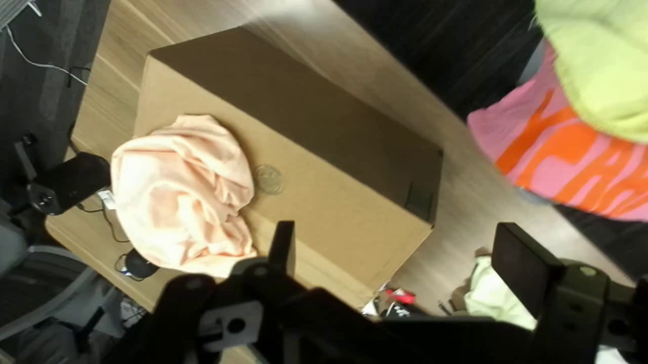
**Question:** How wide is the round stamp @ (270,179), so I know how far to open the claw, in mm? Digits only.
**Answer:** 43

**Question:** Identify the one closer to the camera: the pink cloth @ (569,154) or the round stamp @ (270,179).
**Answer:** pink cloth

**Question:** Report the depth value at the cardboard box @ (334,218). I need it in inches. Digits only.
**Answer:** 21.8

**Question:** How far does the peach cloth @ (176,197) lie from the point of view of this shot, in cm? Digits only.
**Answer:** 54.0

